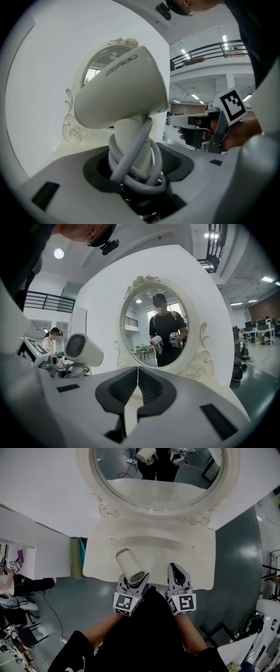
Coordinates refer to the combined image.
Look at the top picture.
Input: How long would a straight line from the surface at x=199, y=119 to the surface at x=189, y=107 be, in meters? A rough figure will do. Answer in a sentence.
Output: Between the surface at x=199, y=119 and the surface at x=189, y=107, the distance is 6.16 meters.
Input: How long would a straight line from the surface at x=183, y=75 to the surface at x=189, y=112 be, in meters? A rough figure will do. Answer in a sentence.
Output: Between the surface at x=183, y=75 and the surface at x=189, y=112, the distance is 4.02 meters.
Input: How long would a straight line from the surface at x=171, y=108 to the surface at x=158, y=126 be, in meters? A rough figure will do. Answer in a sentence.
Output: Between the surface at x=171, y=108 and the surface at x=158, y=126, the distance is 5.52 meters.
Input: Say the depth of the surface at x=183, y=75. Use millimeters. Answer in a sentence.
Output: Along the camera's viewing axis, the surface at x=183, y=75 is 1949 millimeters out.
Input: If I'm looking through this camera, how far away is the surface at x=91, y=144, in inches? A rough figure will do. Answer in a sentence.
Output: In this image, the depth of the surface at x=91, y=144 is roughly 13 inches.
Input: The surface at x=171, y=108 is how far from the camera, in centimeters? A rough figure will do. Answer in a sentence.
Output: The surface at x=171, y=108 is at a depth of 542 centimeters.
